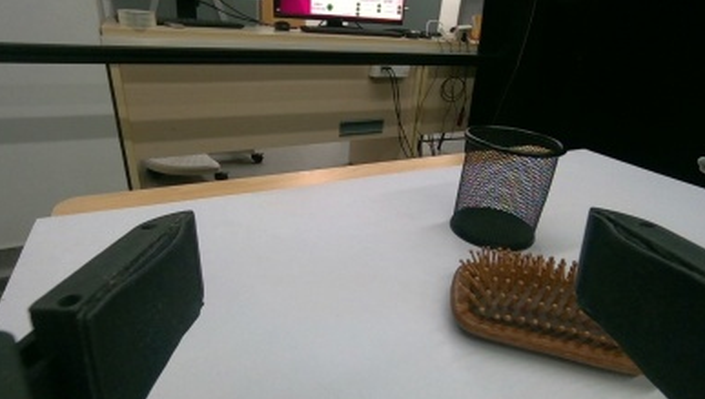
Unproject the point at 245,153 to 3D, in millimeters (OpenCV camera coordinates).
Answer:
(-611, -259, 2243)

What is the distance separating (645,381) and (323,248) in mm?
244

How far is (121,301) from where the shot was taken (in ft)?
0.203

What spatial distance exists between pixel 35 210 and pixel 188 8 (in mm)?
983

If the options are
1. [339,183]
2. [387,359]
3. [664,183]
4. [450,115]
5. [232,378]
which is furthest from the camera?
[450,115]

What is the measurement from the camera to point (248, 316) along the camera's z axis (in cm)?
27.0

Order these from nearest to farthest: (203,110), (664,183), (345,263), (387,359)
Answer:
(387,359) < (345,263) < (664,183) < (203,110)

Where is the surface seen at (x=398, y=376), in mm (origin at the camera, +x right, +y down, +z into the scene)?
(27, 104, 232)

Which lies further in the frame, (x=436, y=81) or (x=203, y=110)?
(x=436, y=81)

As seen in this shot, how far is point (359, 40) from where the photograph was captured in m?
1.541

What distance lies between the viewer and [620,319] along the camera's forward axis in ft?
0.265

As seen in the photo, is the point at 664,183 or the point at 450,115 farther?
the point at 450,115

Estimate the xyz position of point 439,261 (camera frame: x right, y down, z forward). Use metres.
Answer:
(0.077, 0.055, 0.350)

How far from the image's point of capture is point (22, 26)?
1.058 m

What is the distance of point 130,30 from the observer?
1.162 metres

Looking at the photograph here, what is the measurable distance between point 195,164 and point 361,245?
1.743 meters

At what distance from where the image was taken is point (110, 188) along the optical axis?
1.313 meters

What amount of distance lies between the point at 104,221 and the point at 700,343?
42.3cm

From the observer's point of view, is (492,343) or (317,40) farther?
(317,40)

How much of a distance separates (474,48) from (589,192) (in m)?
1.420

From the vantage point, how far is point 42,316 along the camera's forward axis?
54 millimetres

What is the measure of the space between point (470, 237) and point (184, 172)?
1783mm

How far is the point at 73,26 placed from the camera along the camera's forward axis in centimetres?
110.6
